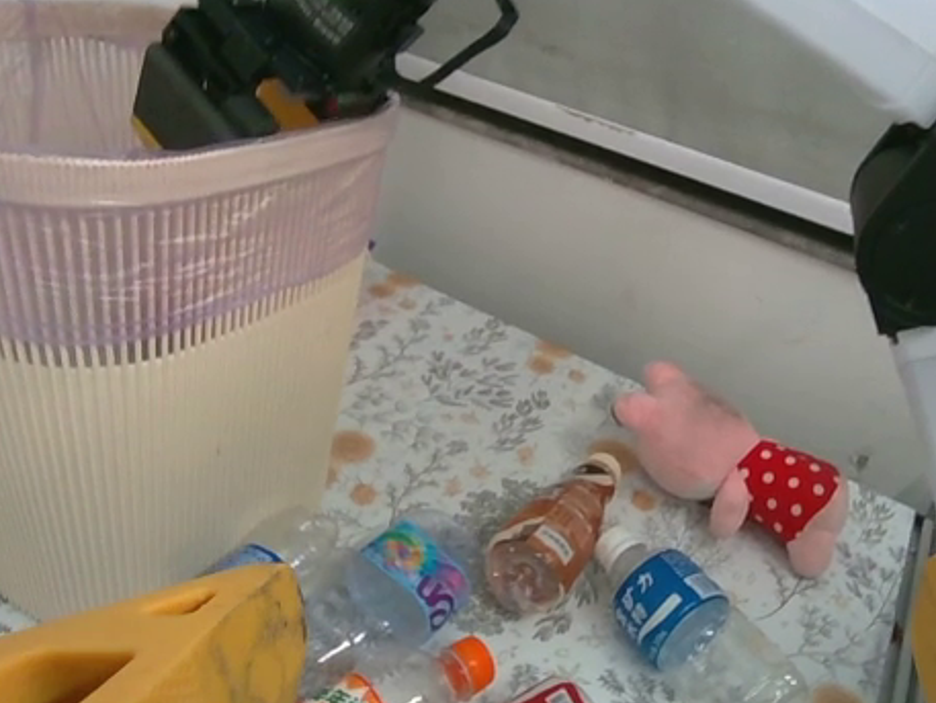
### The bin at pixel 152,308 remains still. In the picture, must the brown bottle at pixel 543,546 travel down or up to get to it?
up

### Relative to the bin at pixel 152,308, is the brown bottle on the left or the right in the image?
right

